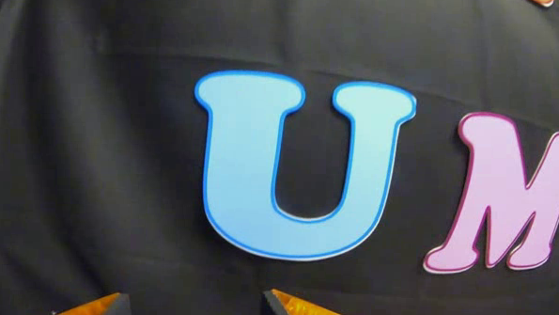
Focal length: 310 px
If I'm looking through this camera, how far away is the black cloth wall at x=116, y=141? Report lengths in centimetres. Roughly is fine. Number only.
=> 44
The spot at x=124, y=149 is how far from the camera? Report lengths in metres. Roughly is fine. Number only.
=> 0.44
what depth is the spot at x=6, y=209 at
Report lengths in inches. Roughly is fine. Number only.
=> 16
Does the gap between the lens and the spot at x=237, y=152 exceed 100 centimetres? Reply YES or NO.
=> NO
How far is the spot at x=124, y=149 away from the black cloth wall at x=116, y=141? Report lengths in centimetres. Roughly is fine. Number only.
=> 2
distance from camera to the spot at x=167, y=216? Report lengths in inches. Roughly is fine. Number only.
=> 17
